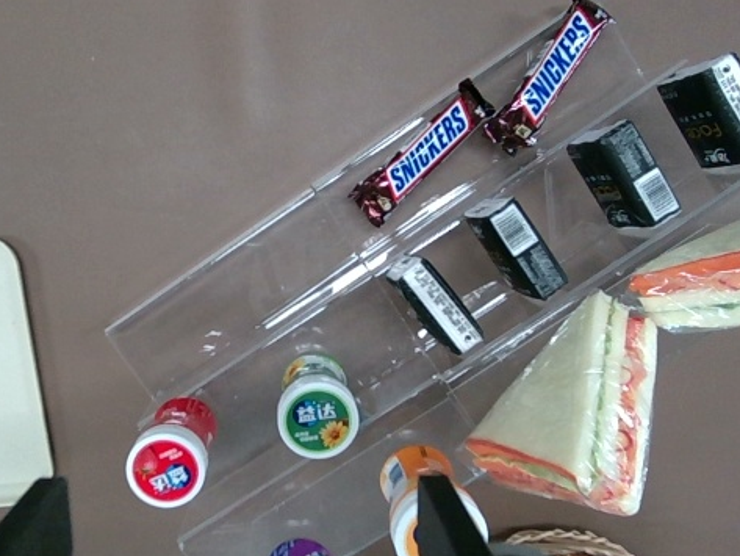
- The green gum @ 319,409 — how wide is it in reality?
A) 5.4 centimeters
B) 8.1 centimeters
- A
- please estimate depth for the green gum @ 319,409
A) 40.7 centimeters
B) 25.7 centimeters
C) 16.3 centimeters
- A
